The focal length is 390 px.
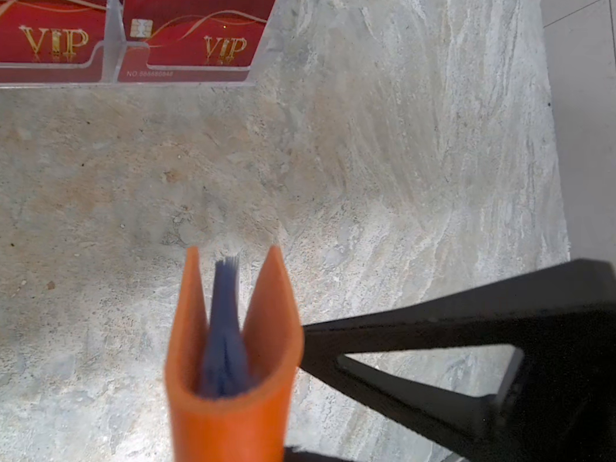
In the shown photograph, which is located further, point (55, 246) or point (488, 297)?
point (55, 246)

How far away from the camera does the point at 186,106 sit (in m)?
0.236

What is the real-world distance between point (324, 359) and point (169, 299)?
0.121 meters

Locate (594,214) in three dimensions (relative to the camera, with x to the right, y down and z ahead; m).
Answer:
(0.376, -0.013, 0.636)

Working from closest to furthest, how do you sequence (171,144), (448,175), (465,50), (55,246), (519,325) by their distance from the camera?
(519,325)
(55,246)
(171,144)
(448,175)
(465,50)

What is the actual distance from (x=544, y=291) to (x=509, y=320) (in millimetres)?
10

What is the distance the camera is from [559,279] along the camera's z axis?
0.108m

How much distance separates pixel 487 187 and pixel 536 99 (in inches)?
6.70

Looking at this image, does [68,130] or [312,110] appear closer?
[68,130]

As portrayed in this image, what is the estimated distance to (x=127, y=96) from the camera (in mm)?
211

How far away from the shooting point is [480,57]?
1.593 ft

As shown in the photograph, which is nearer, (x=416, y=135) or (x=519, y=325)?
(x=519, y=325)

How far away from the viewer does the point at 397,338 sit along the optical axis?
0.373ft

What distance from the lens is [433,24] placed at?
1.409 ft

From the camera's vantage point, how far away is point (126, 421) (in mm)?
186

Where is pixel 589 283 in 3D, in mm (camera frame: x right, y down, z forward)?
(62, 12, 104)

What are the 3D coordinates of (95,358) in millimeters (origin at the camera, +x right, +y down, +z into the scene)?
(-110, 62, 180)

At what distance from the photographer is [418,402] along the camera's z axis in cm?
12.9

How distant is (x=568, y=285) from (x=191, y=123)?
200 mm

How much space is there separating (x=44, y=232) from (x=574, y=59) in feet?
2.273

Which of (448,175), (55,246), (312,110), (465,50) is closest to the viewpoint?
(55,246)

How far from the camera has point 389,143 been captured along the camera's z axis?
0.366 m

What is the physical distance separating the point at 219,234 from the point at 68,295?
0.094 meters
